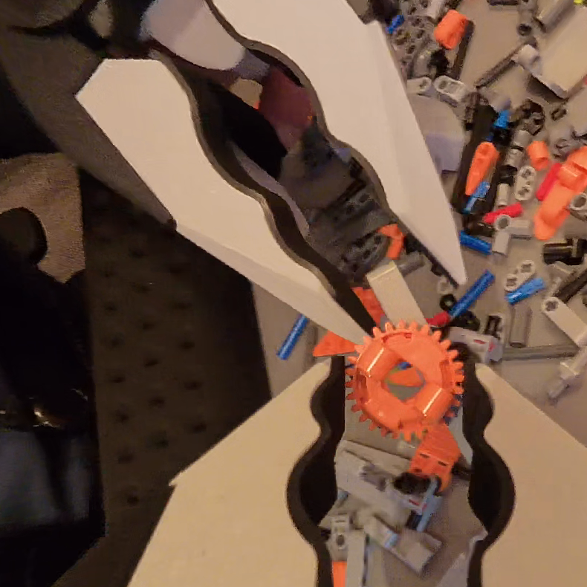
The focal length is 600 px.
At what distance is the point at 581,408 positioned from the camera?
20.5 cm

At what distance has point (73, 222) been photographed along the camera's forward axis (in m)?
1.411

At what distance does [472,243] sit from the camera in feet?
0.835

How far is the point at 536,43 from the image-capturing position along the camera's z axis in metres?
0.276

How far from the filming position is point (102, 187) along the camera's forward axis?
0.390m

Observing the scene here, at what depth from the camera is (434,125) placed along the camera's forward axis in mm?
278

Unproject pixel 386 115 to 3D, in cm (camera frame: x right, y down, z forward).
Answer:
(2.5, -4.1, 15.7)

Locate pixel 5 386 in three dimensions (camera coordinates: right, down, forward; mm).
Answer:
(-154, 58, 361)

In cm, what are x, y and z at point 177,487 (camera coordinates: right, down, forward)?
(-1.7, 3.1, 9.3)

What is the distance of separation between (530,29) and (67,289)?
28.5cm

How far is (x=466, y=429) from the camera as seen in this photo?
0.118 meters

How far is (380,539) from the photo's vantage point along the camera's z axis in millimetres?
224

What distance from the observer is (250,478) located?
0.305 ft
